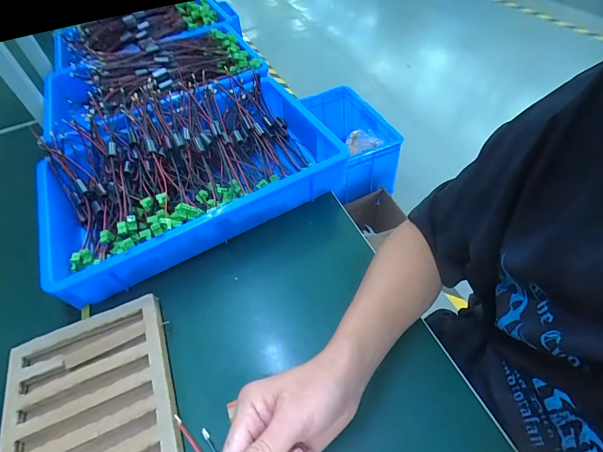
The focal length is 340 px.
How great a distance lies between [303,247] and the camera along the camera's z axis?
0.510 meters

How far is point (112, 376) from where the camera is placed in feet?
1.291

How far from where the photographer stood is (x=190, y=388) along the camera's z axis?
387mm

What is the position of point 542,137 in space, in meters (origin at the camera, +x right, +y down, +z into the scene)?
(0.175, -0.064, 0.250)

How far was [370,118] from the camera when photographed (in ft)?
3.824

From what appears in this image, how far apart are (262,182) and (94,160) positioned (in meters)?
0.322

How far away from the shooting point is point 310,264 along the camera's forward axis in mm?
489

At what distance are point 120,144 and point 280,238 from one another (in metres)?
0.330

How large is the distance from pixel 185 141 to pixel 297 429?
0.469 m

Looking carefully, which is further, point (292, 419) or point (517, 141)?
point (517, 141)

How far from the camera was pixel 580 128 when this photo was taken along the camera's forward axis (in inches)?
9.05

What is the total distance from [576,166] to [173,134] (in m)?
0.547

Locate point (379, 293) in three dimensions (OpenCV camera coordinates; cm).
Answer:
(8.1, 7.0, 35.6)

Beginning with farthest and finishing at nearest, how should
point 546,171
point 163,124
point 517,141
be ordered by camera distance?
point 163,124, point 517,141, point 546,171

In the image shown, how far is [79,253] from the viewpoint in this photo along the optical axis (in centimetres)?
47.0

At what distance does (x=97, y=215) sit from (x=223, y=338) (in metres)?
0.293

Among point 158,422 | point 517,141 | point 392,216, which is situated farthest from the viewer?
point 392,216

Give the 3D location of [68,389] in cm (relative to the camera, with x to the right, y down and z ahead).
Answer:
(-26.4, 18.5, 38.9)

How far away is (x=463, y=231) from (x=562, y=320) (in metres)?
0.107

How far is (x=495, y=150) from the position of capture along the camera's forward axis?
310mm

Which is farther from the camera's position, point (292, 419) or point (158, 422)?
point (158, 422)

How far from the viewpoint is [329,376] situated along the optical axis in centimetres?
28.4

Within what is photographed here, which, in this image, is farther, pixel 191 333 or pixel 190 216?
pixel 190 216
